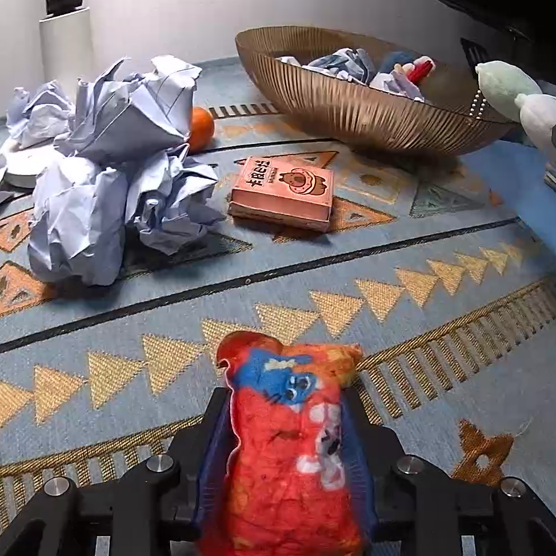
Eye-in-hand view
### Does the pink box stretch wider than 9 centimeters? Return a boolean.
false

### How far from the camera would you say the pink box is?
18.5 centimeters

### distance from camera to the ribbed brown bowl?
18.6 centimeters

